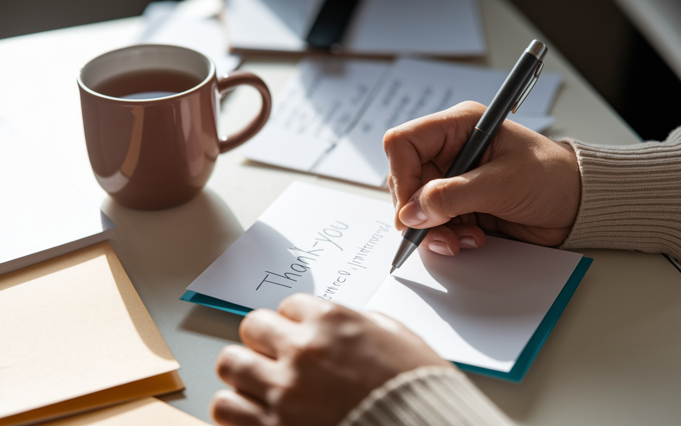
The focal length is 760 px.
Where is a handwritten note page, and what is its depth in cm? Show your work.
Position in the image: (413, 294)
Edge pixels: (236, 243), (549, 305)
Span in the image = sqrt((549 - 236)^2 + (305 - 243)^2) = 319 px
Real span: about 17.3 cm
Distance = focal length * real span / span in the image = 760 * 17.3 / 319 = 41.2 cm
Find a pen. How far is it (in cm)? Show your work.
Position in the image: (486, 130)
Edge pixels: (390, 271), (544, 44)
Span in the image = sqrt((544 - 390)^2 + (271 - 44)^2) = 274 px
Real span: about 15.1 cm
Distance = focal length * real span / span in the image = 760 * 15.1 / 274 = 41.9 cm
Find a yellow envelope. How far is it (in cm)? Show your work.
Position in the image: (134, 415)
Edge pixels: (44, 425), (208, 423)
Span in the image = sqrt((208 - 44)^2 + (425 - 423)^2) = 164 px
Real span: about 7.4 cm
Distance = focal length * real span / span in the image = 760 * 7.4 / 164 = 34.3 cm
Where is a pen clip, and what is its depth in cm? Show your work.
Position in the image: (528, 87)
Edge pixels: (513, 112), (544, 61)
Span in the image = sqrt((544 - 513)^2 + (112 - 61)^2) = 60 px
Real span: about 3.3 cm
Distance = focal length * real span / span in the image = 760 * 3.3 / 60 = 41.8 cm
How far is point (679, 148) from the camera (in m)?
0.452
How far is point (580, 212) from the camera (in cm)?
43.2
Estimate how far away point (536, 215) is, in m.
0.428
